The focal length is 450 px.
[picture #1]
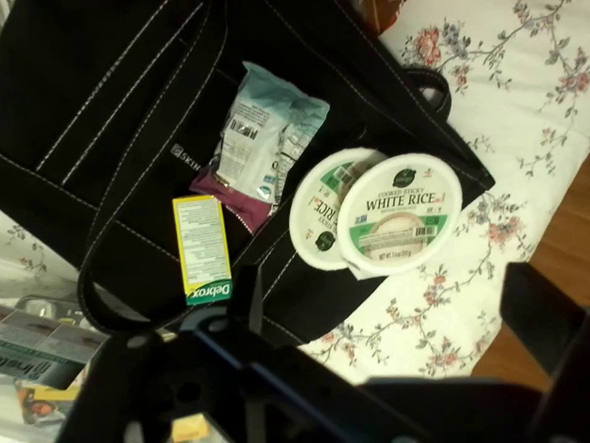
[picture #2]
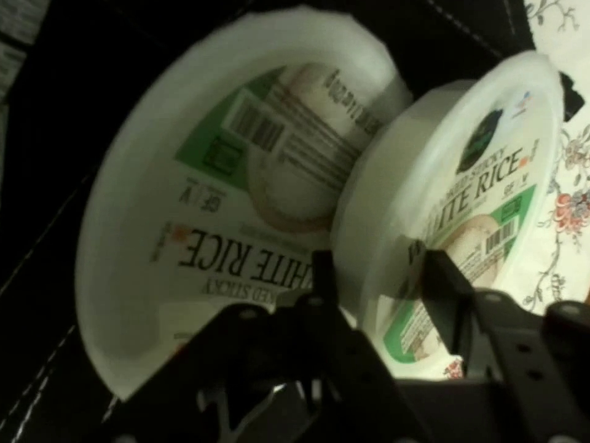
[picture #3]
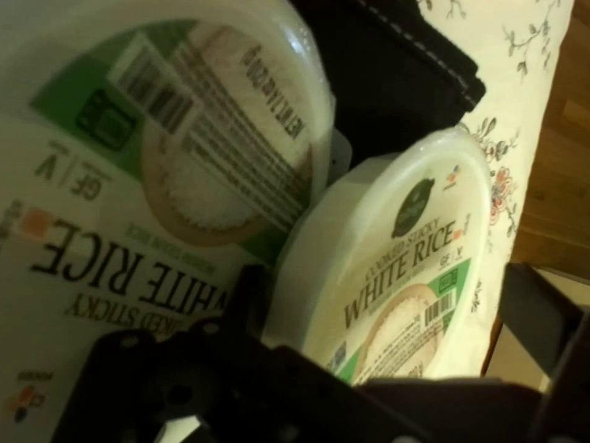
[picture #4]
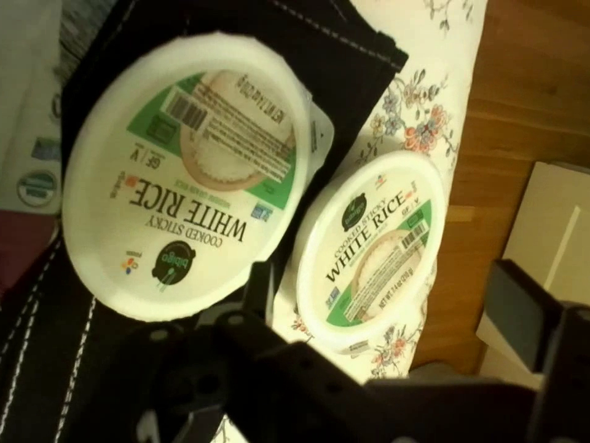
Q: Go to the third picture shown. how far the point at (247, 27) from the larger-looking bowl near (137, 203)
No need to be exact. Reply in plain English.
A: Approximately 50mm.
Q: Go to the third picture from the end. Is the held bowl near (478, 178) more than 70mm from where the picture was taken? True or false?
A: true
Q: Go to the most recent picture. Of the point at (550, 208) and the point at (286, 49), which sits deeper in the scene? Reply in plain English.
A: That would be the point at (550, 208).
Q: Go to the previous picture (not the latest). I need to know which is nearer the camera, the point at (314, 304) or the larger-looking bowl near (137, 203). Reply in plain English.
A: The larger-looking bowl near (137, 203).
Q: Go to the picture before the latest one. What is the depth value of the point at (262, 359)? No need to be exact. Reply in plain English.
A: Roughly 94mm.
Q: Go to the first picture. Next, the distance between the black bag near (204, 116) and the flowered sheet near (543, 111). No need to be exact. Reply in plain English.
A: I get 360mm.
